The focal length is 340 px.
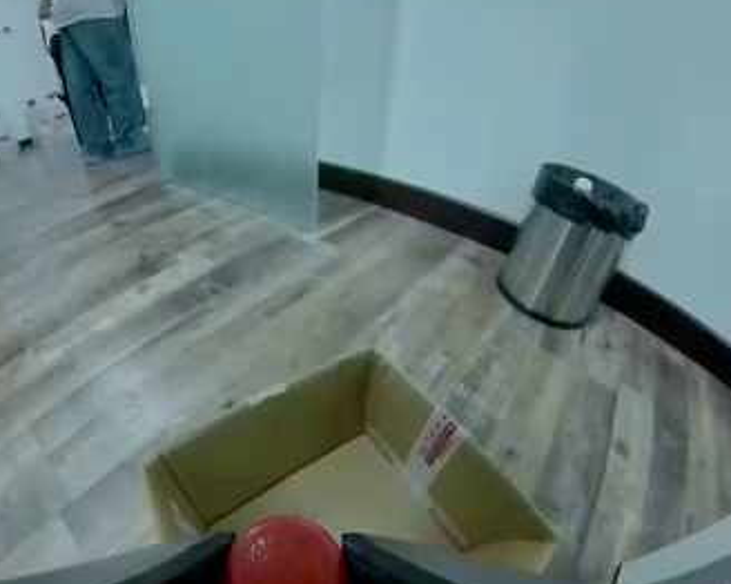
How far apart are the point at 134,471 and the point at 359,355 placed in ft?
1.176

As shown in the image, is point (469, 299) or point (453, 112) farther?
point (453, 112)

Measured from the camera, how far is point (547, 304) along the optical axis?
0.735 meters

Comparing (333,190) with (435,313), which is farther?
(333,190)

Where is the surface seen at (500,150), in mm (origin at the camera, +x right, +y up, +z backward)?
(356, 376, -884)

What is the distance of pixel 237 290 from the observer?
70.3 cm

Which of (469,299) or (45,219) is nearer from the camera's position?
(469,299)

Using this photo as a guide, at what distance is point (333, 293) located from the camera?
73.2 cm

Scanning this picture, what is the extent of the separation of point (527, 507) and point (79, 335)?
801 millimetres

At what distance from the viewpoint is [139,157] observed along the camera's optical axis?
63.82 inches

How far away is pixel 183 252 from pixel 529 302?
0.853 meters

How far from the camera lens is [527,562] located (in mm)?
229

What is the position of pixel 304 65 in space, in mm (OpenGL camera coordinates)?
(-121, 527, -731)

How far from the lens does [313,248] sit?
0.877 m

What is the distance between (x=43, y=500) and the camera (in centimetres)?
27.9

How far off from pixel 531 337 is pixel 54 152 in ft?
11.111

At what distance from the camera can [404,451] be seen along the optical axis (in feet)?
1.261

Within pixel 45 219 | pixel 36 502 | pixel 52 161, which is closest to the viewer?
pixel 36 502

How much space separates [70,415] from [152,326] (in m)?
0.239

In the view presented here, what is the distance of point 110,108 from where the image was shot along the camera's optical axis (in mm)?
1543

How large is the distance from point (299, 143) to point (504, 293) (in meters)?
0.620

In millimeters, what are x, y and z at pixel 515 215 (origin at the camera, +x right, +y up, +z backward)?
(414, 219, -937)

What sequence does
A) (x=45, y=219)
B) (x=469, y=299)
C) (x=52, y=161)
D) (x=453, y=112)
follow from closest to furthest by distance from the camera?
(x=469, y=299)
(x=453, y=112)
(x=45, y=219)
(x=52, y=161)
